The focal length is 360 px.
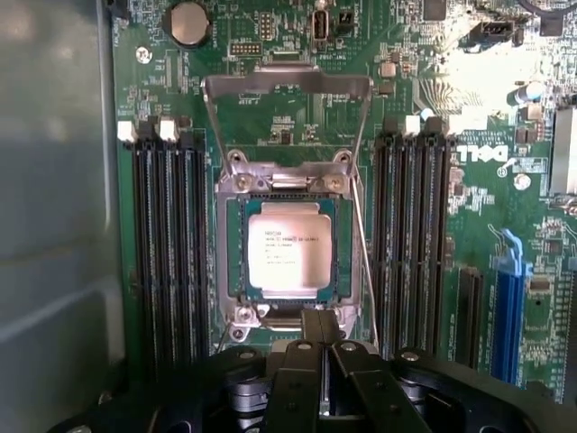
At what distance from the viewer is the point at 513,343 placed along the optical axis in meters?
0.182

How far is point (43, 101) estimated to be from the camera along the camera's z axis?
13.5 cm

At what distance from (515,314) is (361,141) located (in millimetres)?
119

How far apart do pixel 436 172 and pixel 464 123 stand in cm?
3.0

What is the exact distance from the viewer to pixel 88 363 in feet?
0.558

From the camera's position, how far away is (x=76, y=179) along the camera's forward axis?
15.5 centimetres

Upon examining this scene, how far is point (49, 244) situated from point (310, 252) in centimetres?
11.4

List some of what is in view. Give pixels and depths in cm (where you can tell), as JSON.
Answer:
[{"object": "green board", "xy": [154, 95], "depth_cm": 18.1}, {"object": "cpu cover", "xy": [288, 83]}]

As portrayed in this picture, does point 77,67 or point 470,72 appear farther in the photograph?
point 470,72

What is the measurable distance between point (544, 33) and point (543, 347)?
0.536 ft

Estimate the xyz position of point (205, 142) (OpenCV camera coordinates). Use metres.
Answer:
(-0.043, -0.040, 0.183)

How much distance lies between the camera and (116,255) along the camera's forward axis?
0.617 ft

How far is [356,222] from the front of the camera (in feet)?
0.599

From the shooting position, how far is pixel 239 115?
181 mm

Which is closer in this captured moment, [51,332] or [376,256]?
[51,332]

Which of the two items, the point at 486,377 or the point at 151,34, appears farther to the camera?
the point at 151,34

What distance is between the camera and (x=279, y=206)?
0.179 metres

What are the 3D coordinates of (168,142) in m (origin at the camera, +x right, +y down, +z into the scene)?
(-0.057, -0.037, 0.168)
